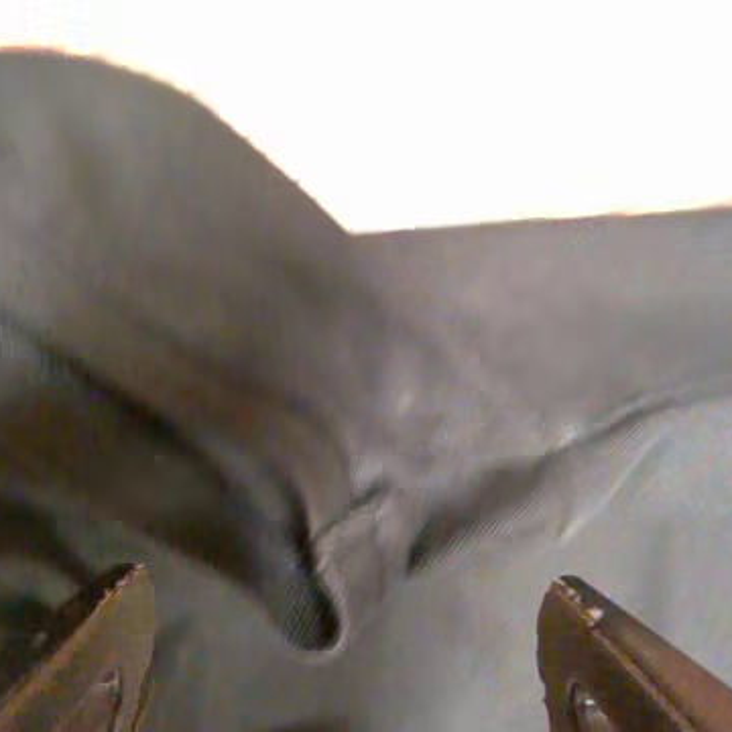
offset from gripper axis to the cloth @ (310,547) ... Left: 0.9 cm, down: 3.3 cm
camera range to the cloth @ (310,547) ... 15.4 cm
